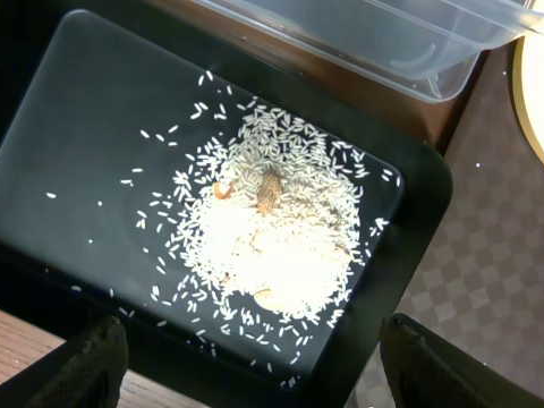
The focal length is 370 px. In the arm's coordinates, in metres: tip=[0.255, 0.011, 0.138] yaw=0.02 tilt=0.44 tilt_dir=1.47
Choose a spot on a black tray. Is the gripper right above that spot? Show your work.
Black tray: at (56, 170)
Spot straight below the gripper: (236, 252)
Gap right in the image: about -0.116 m
Gap up in the image: about 0.051 m
Image right, in the arm's axes = (cos(yaw), sin(yaw)) = (cos(0.02), sin(0.02)) = (1.000, 0.020)
Image up, in the arm's axes = (-sin(yaw), cos(yaw)) = (-0.020, 1.000)
Move = gap right * image right + gap up * image up = -0.116 * (1.000, 0.020) + 0.051 * (-0.020, 1.000) = (-0.117, 0.049) m
New position = tip + move = (0.255, 0.011) + (-0.117, 0.049) = (0.138, 0.060) m
Distance to move = sqrt((-0.117)^2 + 0.049^2) = 0.127 m
Lined up (within 0.02 m)? 0.127 >= 0.02, so no
